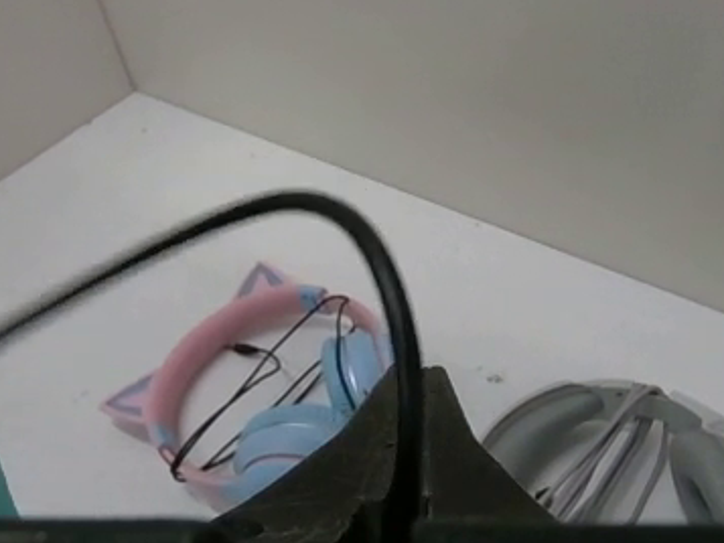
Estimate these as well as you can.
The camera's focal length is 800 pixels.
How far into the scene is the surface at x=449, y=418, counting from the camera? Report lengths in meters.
Around 0.112 m.

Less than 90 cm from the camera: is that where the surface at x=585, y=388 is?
yes

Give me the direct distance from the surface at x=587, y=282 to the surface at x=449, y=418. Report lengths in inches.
21.9 in

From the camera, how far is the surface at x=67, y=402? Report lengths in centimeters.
Its depth is about 63.6 cm.

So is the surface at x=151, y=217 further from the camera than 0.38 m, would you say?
yes

